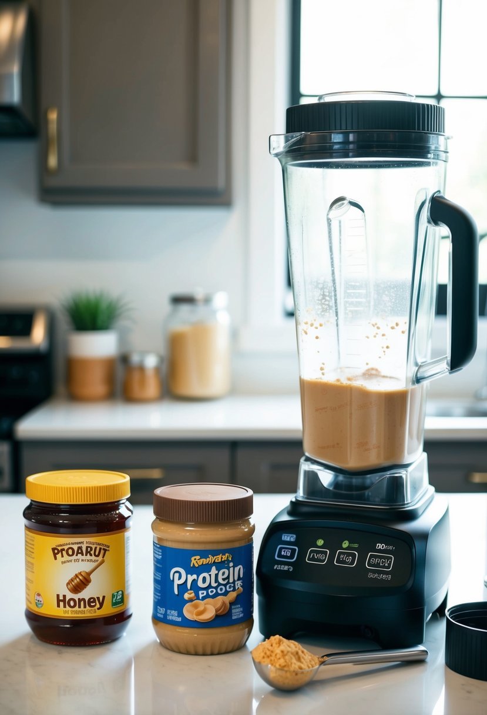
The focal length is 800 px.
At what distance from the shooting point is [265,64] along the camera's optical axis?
255 cm

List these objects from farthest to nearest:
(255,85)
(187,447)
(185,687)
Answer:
1. (255,85)
2. (187,447)
3. (185,687)

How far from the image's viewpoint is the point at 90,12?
2.25 metres

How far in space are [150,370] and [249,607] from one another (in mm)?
1739

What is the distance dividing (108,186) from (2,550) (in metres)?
1.47

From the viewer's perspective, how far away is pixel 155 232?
2.64 metres

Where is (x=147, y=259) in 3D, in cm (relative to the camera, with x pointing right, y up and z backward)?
(-32, 33, -265)

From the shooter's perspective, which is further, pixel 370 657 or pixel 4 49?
pixel 4 49

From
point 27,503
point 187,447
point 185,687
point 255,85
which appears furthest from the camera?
point 255,85

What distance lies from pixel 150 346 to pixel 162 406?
0.35 m

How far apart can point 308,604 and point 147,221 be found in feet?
6.68

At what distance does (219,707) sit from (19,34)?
6.66ft

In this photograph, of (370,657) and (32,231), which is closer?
(370,657)

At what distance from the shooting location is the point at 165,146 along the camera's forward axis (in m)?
2.29

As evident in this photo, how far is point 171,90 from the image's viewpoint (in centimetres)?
228

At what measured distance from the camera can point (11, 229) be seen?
2.64 m

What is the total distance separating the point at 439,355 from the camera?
8.82ft

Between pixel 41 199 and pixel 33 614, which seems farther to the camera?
pixel 41 199

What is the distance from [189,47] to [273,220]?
0.60 meters

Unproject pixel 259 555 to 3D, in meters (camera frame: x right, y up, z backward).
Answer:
(0.02, -0.20, -0.79)

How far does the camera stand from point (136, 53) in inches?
89.2

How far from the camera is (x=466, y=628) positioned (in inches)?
26.6

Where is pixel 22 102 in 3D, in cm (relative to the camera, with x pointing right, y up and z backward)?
(-61, 70, -221)
